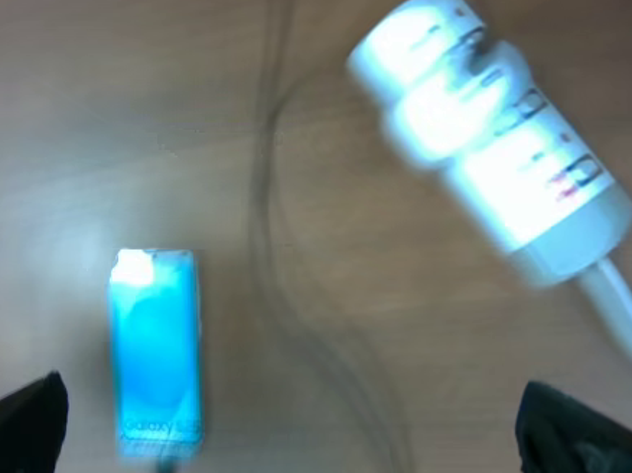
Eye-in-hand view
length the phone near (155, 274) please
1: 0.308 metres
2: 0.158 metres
2
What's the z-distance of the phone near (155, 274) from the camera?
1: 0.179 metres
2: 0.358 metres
2
